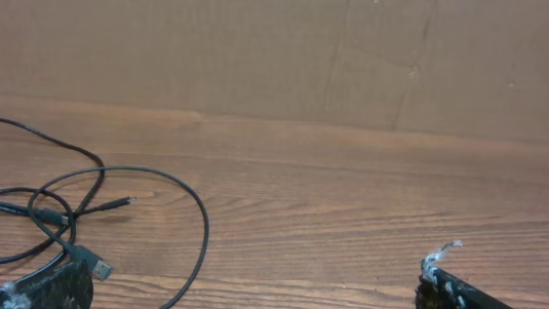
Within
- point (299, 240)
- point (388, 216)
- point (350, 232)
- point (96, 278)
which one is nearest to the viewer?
point (96, 278)

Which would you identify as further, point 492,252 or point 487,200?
point 487,200

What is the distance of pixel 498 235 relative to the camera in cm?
40.6

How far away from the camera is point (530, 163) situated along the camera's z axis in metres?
0.60

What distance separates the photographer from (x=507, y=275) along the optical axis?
1.143ft

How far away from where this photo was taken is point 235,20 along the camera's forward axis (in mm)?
539

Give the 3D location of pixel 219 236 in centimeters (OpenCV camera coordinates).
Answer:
(-5.7, 8.4, 33.8)

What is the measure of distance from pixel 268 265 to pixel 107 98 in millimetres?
443

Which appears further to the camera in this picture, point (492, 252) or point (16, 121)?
point (16, 121)

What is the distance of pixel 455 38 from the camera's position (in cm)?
58.5

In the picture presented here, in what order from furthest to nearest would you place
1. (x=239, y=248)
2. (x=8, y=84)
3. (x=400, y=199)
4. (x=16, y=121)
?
(x=8, y=84)
(x=16, y=121)
(x=400, y=199)
(x=239, y=248)

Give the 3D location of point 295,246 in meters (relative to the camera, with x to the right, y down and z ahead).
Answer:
(0.021, 0.095, 0.341)

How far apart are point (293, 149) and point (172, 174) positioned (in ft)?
0.64

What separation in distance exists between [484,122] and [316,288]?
0.55 meters

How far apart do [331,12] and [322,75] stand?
0.10 meters

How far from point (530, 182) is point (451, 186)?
0.15m

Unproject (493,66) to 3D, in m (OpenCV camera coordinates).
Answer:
(0.391, -0.158, 0.615)

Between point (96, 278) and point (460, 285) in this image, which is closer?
point (460, 285)

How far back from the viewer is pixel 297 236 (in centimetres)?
35.4

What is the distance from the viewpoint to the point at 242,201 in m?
0.40

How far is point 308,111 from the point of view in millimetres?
623

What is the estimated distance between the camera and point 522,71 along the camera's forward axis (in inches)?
24.56

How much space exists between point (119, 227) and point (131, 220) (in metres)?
0.01
